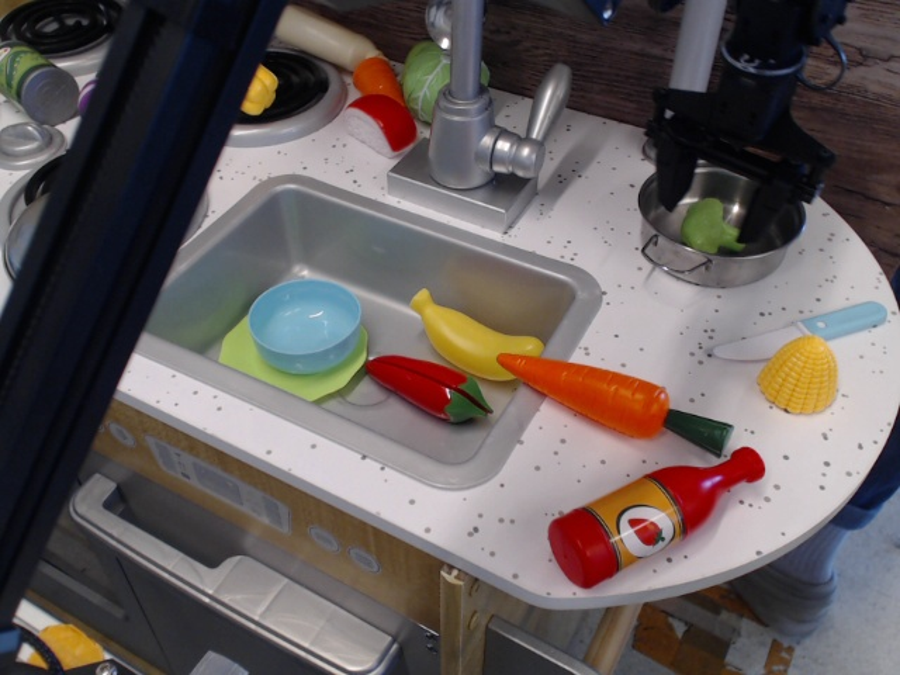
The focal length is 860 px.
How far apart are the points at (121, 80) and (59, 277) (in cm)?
4.0
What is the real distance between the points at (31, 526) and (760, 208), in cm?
40.1
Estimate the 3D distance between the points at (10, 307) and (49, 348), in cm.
1.5
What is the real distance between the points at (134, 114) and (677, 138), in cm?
37.3
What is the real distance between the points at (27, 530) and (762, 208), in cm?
40.2
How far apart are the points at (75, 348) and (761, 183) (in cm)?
38.5
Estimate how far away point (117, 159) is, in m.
0.161
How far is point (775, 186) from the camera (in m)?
0.454
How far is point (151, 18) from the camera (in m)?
0.160
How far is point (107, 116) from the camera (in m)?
0.164
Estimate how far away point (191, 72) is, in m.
0.161
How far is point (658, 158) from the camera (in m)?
0.491
